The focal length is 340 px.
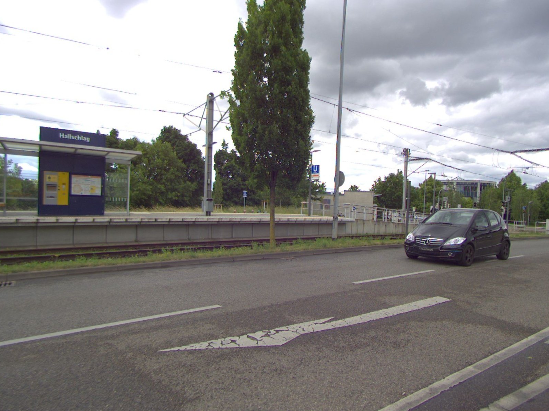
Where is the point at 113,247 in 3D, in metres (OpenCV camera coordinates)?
(-5.91, 1.49, 12.09)

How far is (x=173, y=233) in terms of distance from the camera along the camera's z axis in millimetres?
15350

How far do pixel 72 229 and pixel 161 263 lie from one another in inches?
277

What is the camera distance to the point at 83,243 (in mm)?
12658

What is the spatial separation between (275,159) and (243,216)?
20.4 ft

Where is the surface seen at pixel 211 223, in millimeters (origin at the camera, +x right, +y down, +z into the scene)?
(-3121, 838, 16453)

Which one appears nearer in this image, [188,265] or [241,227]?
[188,265]

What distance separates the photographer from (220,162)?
49298mm

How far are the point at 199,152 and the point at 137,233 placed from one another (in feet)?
99.3

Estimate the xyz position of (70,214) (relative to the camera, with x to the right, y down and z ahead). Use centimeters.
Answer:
(-777, 34, 1247)

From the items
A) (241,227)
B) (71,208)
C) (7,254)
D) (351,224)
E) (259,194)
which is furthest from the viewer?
(259,194)

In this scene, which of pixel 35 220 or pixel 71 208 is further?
pixel 71 208

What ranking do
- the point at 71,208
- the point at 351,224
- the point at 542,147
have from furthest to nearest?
the point at 542,147
the point at 351,224
the point at 71,208

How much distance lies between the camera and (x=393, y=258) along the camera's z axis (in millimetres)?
10102

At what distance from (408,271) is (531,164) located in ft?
99.6

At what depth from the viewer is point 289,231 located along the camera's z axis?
19576 mm

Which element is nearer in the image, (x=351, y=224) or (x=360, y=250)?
(x=360, y=250)

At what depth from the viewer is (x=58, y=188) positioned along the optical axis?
13.9 metres

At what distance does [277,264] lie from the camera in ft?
28.2

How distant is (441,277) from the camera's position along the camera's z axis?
24.9ft

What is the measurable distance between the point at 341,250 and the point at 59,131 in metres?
12.4

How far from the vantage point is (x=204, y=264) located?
322 inches

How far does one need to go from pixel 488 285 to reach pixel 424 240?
138 inches
